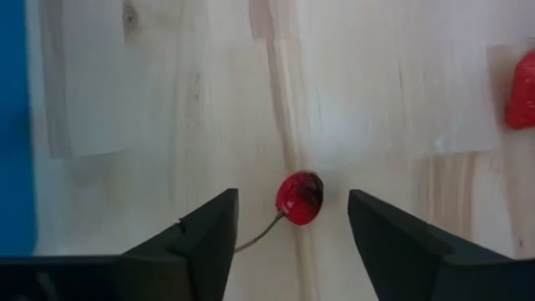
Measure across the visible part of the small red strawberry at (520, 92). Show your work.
Actual size ≈ 3.0 cm
Endpoints: (520, 62), (520, 129)
Size in pixels = 129 - 62 = 67 px
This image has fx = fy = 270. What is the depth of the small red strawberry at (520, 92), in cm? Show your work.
Depth = focal length * actual size / size in pixels = 270 * 3.0 / 67 = 12.1 cm
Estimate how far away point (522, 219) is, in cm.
13.0
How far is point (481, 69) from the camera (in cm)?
13.4
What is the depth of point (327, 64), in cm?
13.7
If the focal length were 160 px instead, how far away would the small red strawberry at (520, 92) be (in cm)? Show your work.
Depth = focal length * actual size / size in pixels = 160 * 3.0 / 67 = 7.2 cm
